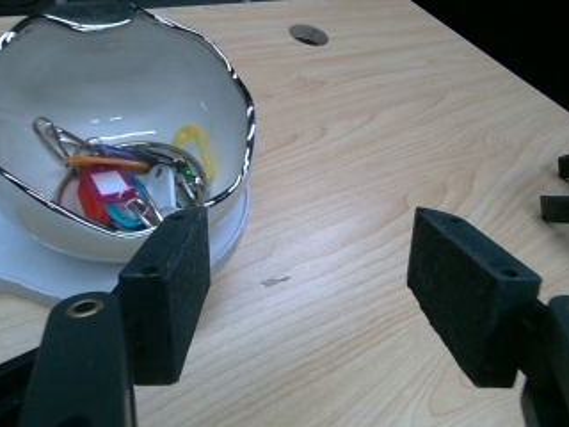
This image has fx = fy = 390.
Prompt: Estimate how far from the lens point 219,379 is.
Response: Looks like 8.0 in.

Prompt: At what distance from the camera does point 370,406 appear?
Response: Point 370,406 sits about 8.4 in away.

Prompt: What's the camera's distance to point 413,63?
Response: I'd say 18.8 in.

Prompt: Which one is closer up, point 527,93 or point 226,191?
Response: That's point 226,191.

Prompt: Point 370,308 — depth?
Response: Close to 9.9 in.

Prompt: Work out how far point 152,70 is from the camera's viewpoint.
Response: 9.3 in.

